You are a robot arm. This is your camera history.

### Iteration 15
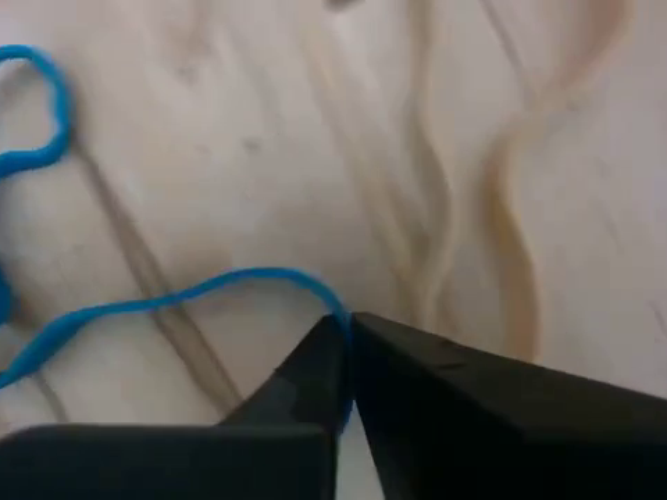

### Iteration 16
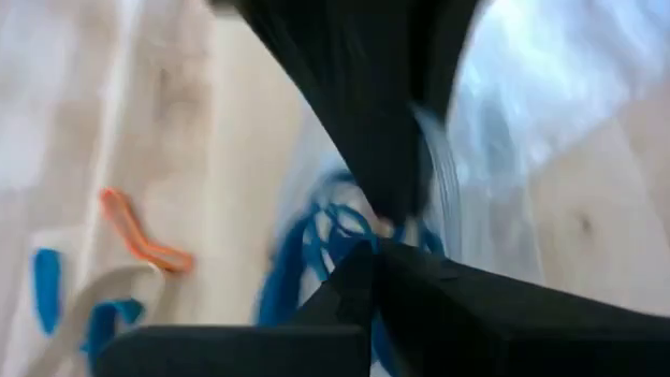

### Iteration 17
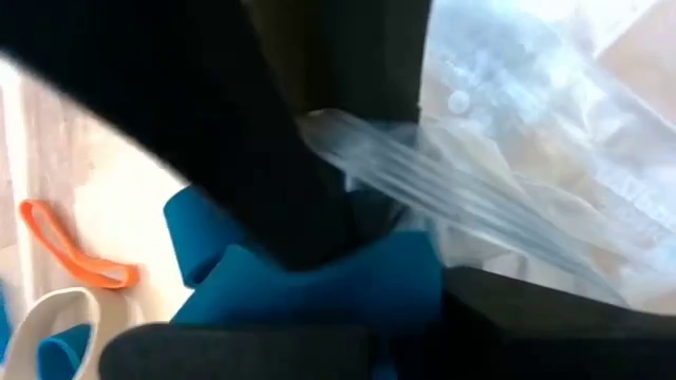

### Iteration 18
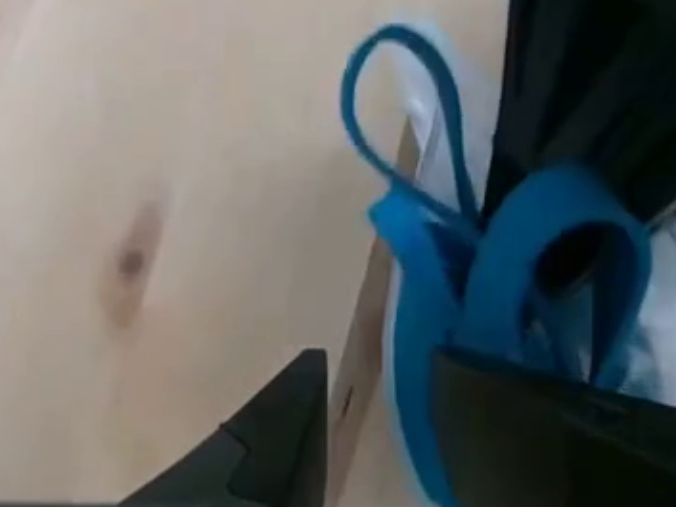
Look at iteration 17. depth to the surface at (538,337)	34 millimetres
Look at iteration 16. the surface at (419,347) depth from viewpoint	65 millimetres
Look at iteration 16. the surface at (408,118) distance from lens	82 millimetres
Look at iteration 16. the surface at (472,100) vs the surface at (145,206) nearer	The surface at (472,100)
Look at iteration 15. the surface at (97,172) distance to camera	106 millimetres
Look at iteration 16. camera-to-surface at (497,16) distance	195 millimetres
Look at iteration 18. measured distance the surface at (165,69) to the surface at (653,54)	100 millimetres
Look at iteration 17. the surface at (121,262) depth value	166 millimetres
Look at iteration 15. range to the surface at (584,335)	107 millimetres
